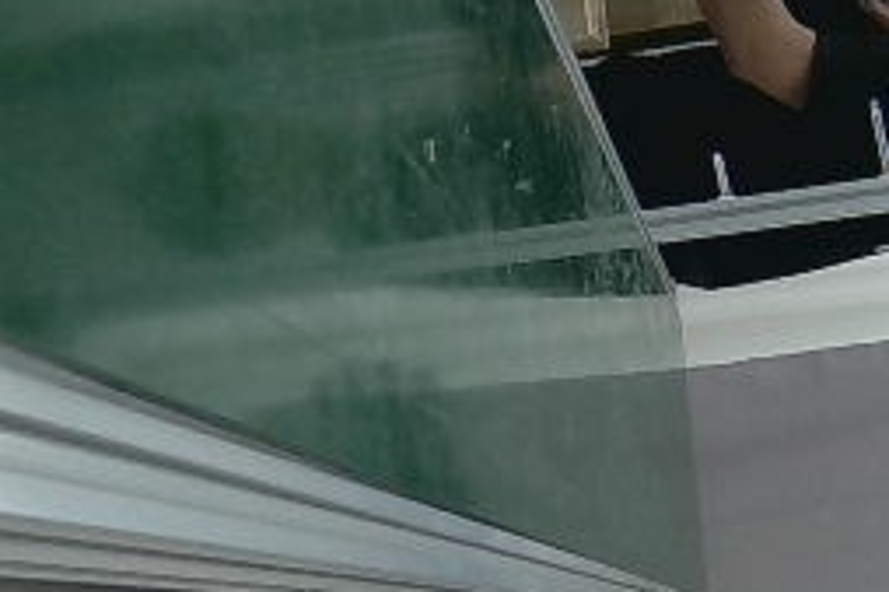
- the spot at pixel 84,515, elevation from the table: 0.0 in
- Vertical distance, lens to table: 3.6 in
